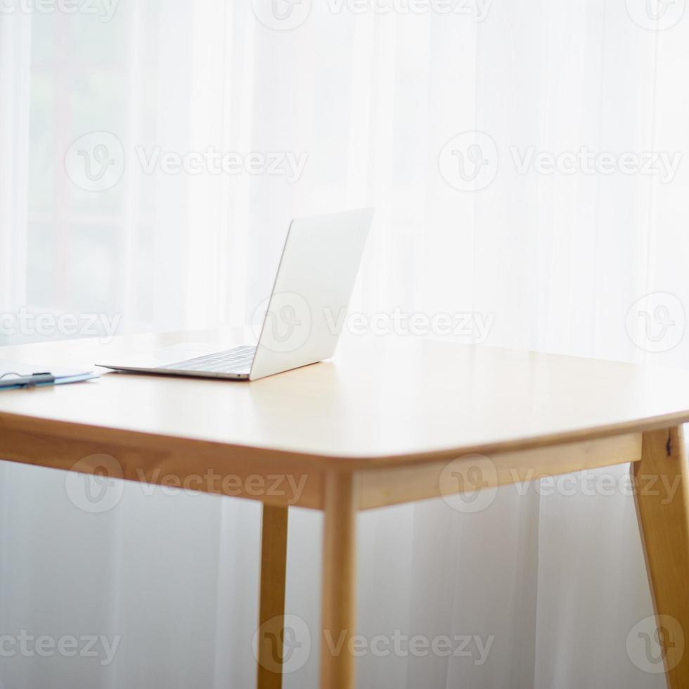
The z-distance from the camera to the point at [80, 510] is 294 centimetres.
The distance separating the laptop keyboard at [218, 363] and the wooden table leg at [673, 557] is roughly 67 centimetres.
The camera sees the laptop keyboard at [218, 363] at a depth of 202 centimetres.
